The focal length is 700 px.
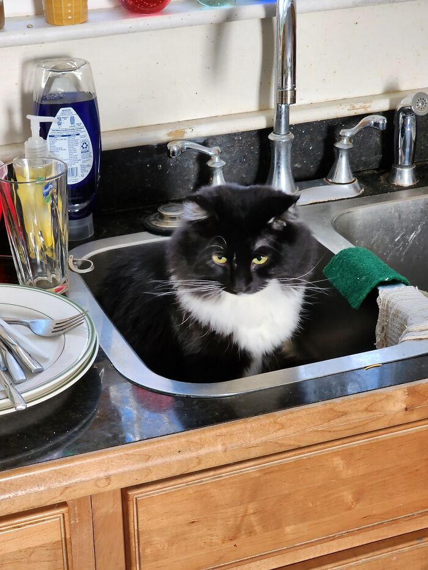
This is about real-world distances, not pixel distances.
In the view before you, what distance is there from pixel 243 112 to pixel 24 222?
581mm

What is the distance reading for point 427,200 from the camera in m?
1.41

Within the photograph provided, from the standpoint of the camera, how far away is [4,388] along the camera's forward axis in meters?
0.77

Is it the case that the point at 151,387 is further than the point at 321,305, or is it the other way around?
the point at 321,305

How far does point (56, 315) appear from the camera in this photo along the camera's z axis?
92 cm

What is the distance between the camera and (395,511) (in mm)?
918

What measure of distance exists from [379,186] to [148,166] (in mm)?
482

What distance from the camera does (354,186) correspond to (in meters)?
1.42

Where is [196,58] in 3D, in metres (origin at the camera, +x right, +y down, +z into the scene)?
(-0.03, -0.43, 1.32)

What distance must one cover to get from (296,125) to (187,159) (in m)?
0.24

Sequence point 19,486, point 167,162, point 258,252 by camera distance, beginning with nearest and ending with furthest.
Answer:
point 19,486 → point 258,252 → point 167,162

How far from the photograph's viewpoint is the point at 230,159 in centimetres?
140

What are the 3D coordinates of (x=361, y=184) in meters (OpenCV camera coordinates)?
(0.31, -0.21, 1.45)

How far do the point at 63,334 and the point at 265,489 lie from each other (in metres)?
0.31

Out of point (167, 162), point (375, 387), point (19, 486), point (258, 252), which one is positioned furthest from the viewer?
point (167, 162)

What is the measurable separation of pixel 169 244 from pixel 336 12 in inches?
24.1

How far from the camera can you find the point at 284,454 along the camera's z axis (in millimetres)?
814

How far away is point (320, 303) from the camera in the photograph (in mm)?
1170

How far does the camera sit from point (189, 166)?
1.37m

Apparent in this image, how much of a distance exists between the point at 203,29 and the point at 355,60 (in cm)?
34

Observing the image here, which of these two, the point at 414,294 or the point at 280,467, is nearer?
the point at 280,467

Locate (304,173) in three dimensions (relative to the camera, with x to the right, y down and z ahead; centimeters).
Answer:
(19, -23, 146)
